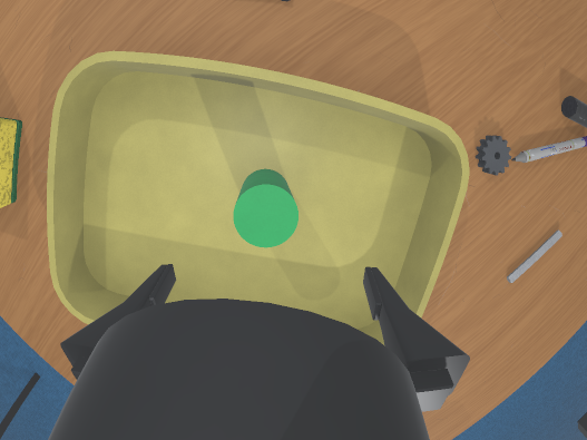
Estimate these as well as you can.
The depth of the battery at [586, 116] is 19.7 cm.
Relative to the camera, pixel [159, 104] sits at a depth of 18.9 cm.
The scene depth at the cylinder at [265, 209] is 15.4 cm.
From where the picture was taken, the gear at [493, 155] is about 21.2 cm away.
By my estimate, pixel [131, 89] is 18.4 cm from the camera.
By my estimate, the pen at [551, 149] is 21.4 cm from the camera.
The tray at [192, 160] has a depth from the camera of 20.2 cm.
The estimated depth of pixel [97, 76] from the camera is 16.2 cm.
